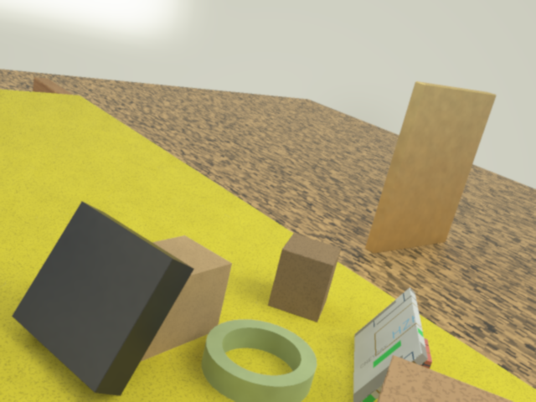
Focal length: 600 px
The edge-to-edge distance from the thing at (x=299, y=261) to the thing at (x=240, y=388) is 0.077m.
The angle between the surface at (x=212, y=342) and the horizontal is 0 deg.
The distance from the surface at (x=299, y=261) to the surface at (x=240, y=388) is 0.189m.
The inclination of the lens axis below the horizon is 18 deg.
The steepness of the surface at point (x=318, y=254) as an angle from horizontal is 0 deg.
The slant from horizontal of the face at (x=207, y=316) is 90 deg.
